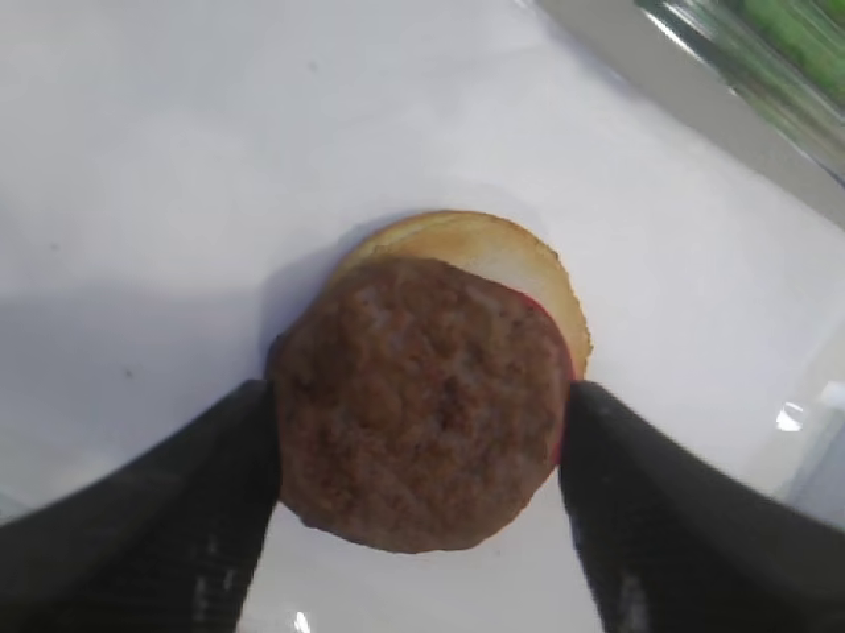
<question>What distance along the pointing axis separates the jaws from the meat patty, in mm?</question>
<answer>46 millimetres</answer>
